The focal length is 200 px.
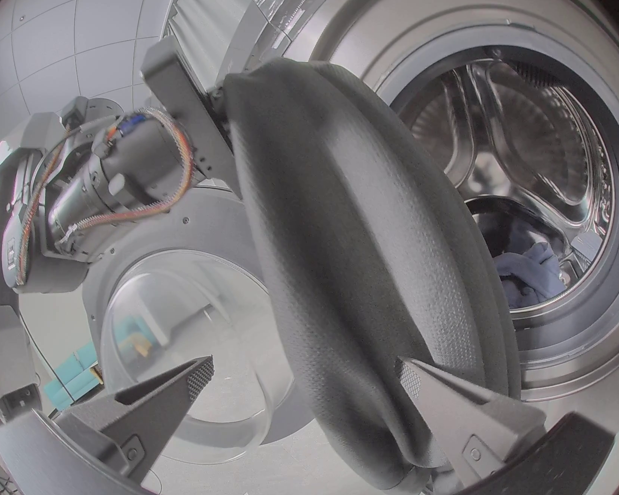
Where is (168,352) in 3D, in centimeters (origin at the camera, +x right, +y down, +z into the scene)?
(-20.1, 14.8, 21.5)

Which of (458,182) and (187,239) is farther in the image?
(458,182)

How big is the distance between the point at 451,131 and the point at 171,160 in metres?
0.46

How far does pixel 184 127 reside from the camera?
6.6cm

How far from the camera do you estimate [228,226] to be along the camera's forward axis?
0.23m

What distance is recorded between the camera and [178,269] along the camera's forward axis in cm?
21.6

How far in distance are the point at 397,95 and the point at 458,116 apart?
0.30 meters

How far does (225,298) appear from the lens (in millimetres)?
228

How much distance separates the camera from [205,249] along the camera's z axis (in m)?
0.23

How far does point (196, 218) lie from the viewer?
22.4 cm

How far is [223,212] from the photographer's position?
0.23m

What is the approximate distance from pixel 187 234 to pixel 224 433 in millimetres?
329

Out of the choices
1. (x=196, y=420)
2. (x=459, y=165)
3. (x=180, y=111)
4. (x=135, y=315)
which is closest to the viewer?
(x=180, y=111)

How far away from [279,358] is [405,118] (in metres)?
0.52

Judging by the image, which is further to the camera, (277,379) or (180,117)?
(277,379)

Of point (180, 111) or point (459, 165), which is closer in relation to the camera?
point (180, 111)

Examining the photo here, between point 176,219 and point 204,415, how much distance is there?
1.059ft

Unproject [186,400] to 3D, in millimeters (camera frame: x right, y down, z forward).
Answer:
(-57, 70, 64)

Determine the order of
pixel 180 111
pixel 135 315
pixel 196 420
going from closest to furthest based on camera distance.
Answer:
1. pixel 180 111
2. pixel 135 315
3. pixel 196 420

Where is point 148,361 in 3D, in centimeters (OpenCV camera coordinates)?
(-24.1, 16.9, 20.8)

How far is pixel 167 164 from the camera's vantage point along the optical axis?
0.268 ft

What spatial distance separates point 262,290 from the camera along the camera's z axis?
240 mm

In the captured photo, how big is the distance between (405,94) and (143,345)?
42.4 centimetres
